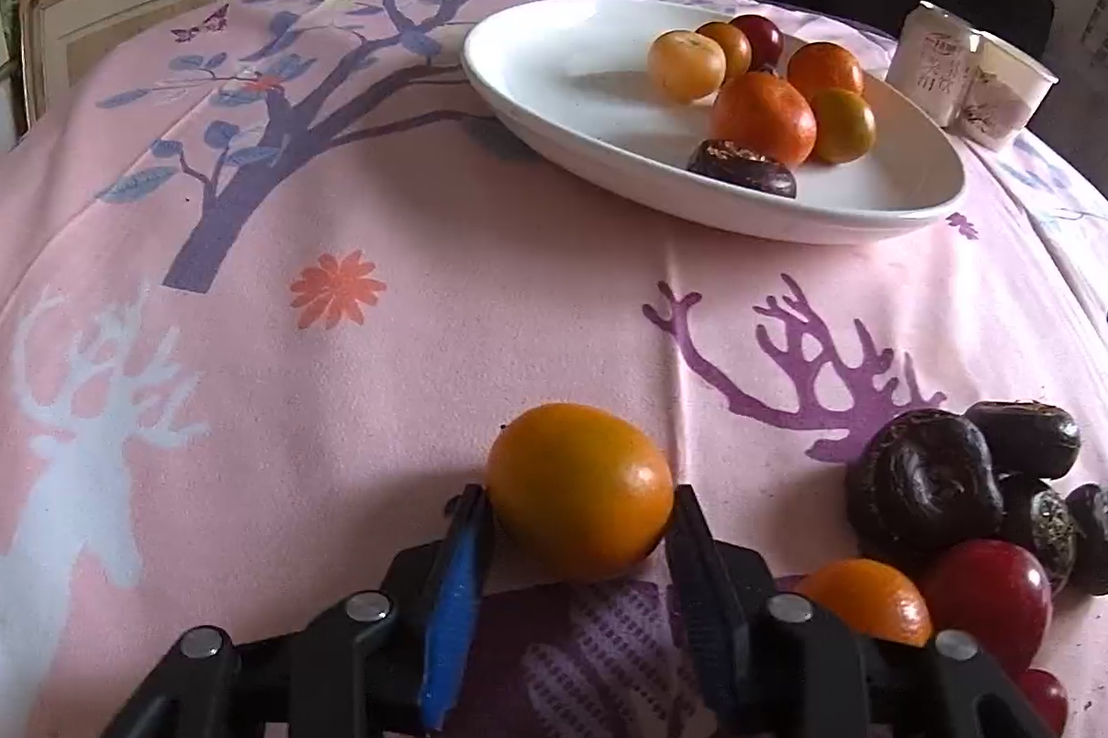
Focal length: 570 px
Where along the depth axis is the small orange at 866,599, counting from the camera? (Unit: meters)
around 0.09 m
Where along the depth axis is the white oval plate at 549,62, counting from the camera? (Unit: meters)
around 0.27 m
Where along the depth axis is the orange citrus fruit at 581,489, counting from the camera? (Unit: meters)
around 0.10 m
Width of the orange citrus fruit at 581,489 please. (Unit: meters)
around 0.04 m
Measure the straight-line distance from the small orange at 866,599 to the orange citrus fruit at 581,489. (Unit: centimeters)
around 6 cm
